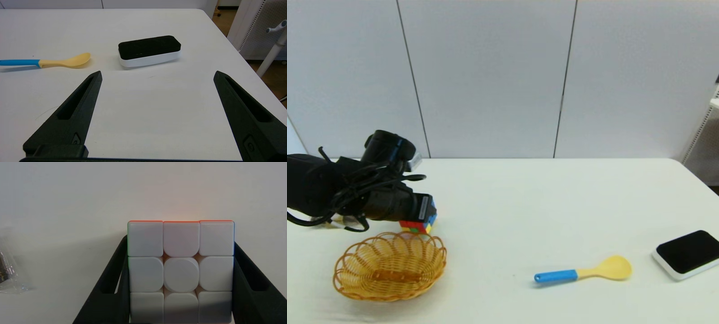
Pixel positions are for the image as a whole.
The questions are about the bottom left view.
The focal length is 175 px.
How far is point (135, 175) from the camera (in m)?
0.154
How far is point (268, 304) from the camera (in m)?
0.075
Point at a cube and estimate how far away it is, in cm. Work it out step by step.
Location: (181, 272)
Endpoints: (163, 275), (198, 275)
Apparent span = 198 − 163 = 35 px
Physical span ≈ 2.0 cm
Distance = focal length × physical span ÷ apparent span = 175 × 2.0 ÷ 35 = 10.0 cm
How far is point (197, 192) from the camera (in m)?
0.158
